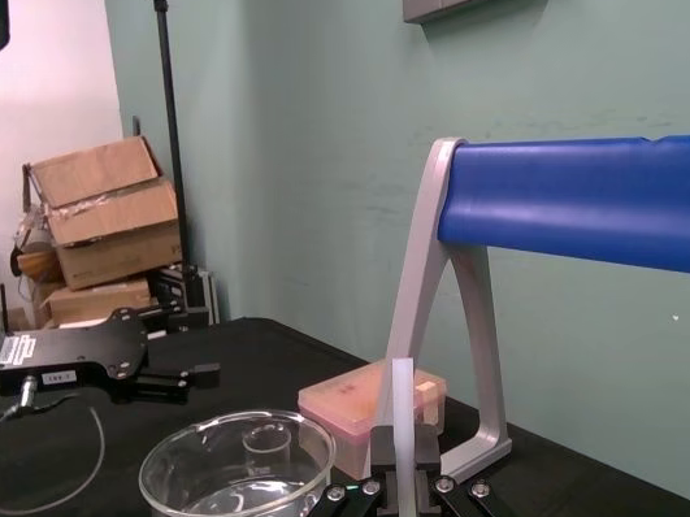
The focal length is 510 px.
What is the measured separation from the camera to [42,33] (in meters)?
2.23

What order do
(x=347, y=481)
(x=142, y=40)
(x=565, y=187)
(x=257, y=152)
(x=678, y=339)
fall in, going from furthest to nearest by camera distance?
1. (x=142, y=40)
2. (x=257, y=152)
3. (x=678, y=339)
4. (x=347, y=481)
5. (x=565, y=187)

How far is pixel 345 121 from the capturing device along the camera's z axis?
1063 millimetres

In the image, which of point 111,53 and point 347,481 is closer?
point 347,481

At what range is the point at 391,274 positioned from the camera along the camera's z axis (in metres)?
1.02

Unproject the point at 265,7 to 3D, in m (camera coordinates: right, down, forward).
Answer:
(-0.191, -0.608, 1.242)

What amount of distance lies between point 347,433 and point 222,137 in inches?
51.42

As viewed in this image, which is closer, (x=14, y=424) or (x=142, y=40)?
(x=14, y=424)

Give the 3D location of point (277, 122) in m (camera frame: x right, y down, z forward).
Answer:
(-0.167, -0.339, 1.286)

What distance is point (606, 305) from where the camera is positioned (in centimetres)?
66.7

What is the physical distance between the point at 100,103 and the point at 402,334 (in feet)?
8.08

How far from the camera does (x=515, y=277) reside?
0.78m

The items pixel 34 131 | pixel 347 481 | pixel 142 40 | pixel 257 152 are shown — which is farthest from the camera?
pixel 34 131

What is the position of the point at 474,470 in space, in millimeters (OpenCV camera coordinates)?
(107, 175, 413)

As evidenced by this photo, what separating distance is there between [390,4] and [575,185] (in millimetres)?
745

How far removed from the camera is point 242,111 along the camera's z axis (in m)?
1.43

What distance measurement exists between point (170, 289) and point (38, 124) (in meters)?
1.14

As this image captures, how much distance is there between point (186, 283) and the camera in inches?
49.56

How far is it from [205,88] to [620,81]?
1291 mm

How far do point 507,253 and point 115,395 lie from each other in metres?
0.59

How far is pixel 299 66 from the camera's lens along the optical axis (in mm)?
1164

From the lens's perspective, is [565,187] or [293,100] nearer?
[565,187]

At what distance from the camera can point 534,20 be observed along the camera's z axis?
2.245ft
